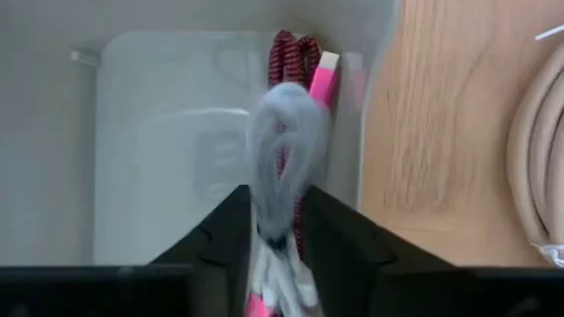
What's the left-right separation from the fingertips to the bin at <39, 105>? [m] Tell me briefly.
0.098 m left, roughly.
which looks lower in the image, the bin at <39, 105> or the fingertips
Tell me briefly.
In the image, the fingertips appear lower than the bin at <39, 105>.
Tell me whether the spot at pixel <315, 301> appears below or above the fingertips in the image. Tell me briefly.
In the image, the spot at pixel <315, 301> is below the fingertips.
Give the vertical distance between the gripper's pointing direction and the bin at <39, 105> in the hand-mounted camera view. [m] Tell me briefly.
Shift 0.021 m up to line up.
